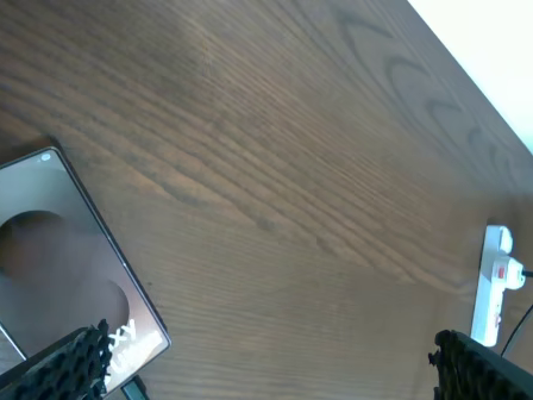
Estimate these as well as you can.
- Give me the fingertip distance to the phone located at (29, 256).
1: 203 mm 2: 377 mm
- 1
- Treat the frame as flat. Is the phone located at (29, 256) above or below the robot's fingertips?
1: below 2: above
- 2
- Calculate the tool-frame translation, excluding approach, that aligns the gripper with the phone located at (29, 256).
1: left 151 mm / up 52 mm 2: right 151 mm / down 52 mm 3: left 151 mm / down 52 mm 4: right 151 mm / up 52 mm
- 3
